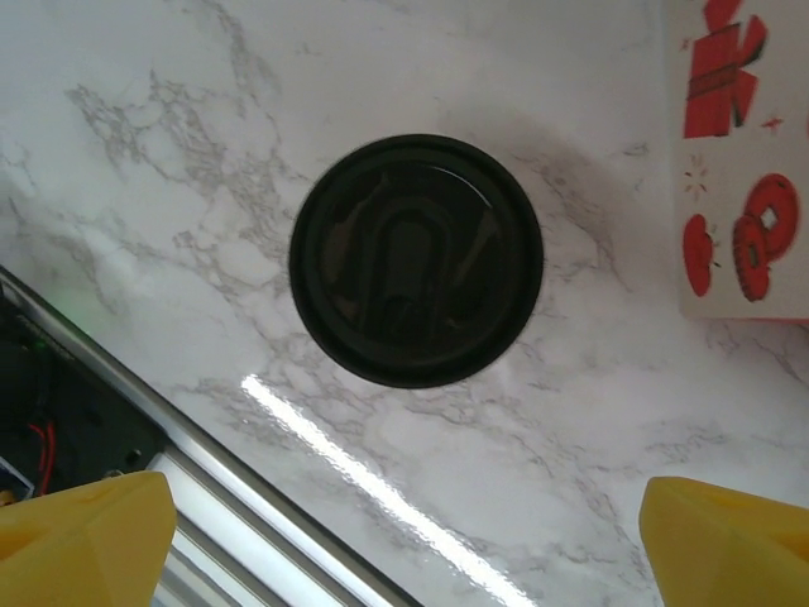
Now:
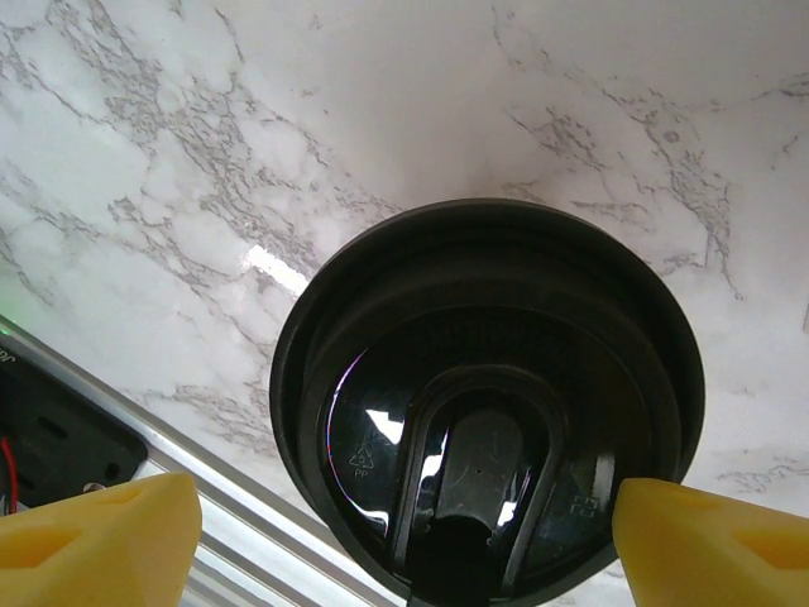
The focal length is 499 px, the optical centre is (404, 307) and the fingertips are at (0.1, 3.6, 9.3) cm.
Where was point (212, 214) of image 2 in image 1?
[247, 241]
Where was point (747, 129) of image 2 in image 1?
[608, 176]
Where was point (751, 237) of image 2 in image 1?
[627, 245]
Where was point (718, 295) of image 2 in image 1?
[612, 288]
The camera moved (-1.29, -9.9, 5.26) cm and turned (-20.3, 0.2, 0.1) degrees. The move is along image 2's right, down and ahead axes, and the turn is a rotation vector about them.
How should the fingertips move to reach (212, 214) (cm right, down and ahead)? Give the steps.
Same point in image 1: (247, 241)
Lens distortion: small
Without the rotation = (247, 241) rotated by (20.3, -0.2, -0.1) degrees = (226, 44)
Parallax in y = 44 - 214 = -170 px
Pixels from centre = 44 - 307 = -263 px
Depth = (focal length * move down - pixels from centre * move ahead) / parallax = (499 * (-9.9) - (-263) * 5.26) / (-170) = (-4940.1 - (-1383.38)) / (-170) = -3556.72 / (-170) = 20.9 cm
Right of the camera = (x - centre x) * depth / focal length = (212 - 404) * 20.9 / 499 = -8.0 cm
Down from the camera = (y - centre y) * depth / focal length = (214 - 307) * 20.9 / 499 = -3.9 cm
From the fingertips = (right, down, depth) - fingertips = (-8.0, -3.9, 20.9) - (0.1, 3.6, 9.3) = (-8.1, -7.5, 11.6) cm
Would closing now pinch that exact spot? no
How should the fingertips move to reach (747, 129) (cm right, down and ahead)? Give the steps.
Same point in image 1: (608, 176)
Lens distortion: small
Without the rotation = (608, 176) rotated by (20.3, -0.2, -0.1) degrees = (642, -43)
Parallax in y = -43 - 129 = -172 px
Pixels from centre = -43 - 307 = -350 px
Depth = (focal length * move down - pixels from centre * move ahead) / parallax = (499 * (-9.9) - (-350) * 5.26) / (-172) = (-4940.1 - (-1841)) / (-172) = -3099.1 / (-172) = 18.0 cm
Right of the camera = (x - centre x) * depth / focal length = (747 - 404) * 18.0 / 499 = 12.4 cm
Down from the camera = (y - centre y) * depth / focal length = (129 - 307) * 18.0 / 499 = -6.4 cm
From the fingertips = (right, down, depth) - fingertips = (12.4, -6.4, 18.0) - (0.1, 3.6, 9.3) = (12.3, -10.0, 8.7) cm
Would closing now pinch that exact spot? no
